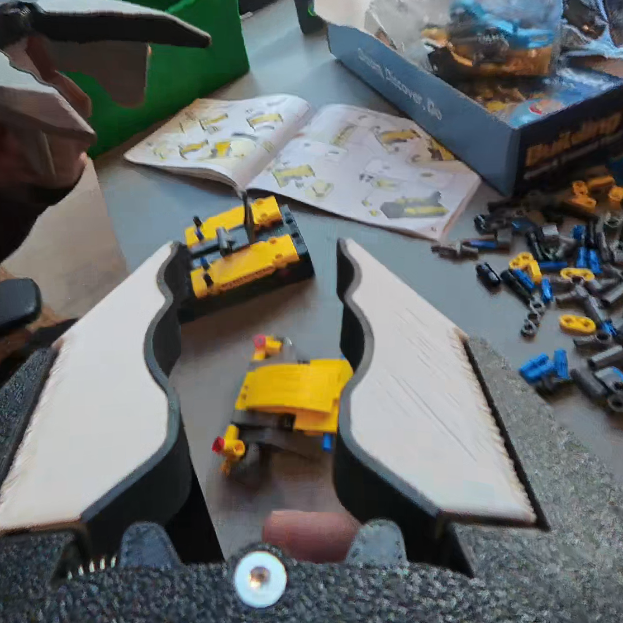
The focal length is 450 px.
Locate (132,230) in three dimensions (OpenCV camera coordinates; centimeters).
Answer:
(-16.9, -7.7, 40.0)

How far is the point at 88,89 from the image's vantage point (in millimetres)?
450

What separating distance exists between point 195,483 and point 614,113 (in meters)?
0.338

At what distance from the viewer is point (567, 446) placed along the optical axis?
3.09 inches

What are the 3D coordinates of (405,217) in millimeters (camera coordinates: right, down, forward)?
(66, -71, 334)

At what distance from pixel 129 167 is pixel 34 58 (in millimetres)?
231

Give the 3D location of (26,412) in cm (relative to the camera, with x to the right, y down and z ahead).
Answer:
(-4.9, 1.7, 7.3)

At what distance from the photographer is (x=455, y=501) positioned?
0.068 metres

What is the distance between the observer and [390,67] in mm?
390

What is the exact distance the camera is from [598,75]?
377mm

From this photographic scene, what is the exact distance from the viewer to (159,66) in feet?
1.581

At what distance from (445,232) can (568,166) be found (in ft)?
0.294

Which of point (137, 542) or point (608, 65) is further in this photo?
point (608, 65)

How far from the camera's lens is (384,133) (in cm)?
39.6

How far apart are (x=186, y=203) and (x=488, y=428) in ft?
1.244

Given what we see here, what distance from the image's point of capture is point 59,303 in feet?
4.549

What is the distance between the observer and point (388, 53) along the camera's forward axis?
0.385 m

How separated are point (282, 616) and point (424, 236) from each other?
0.963 feet

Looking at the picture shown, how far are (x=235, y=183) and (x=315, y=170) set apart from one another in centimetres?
7.3
